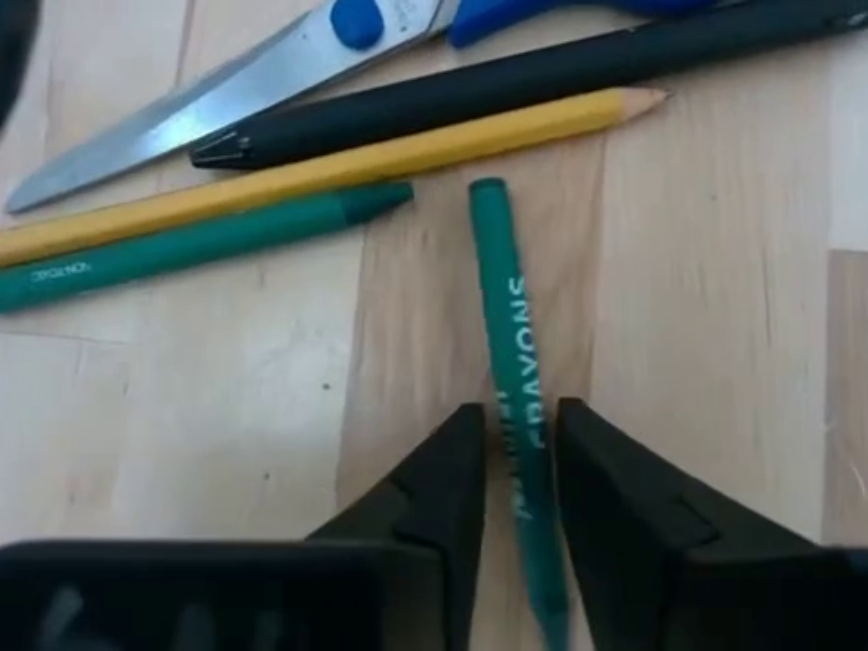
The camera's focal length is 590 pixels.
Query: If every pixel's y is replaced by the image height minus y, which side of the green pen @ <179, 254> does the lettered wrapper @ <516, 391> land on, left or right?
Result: right
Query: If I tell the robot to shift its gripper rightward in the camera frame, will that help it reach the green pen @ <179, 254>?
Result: no
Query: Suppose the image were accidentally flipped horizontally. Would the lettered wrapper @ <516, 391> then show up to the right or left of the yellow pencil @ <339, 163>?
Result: left
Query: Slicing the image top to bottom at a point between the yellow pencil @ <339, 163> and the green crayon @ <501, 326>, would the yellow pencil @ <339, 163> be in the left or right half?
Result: left
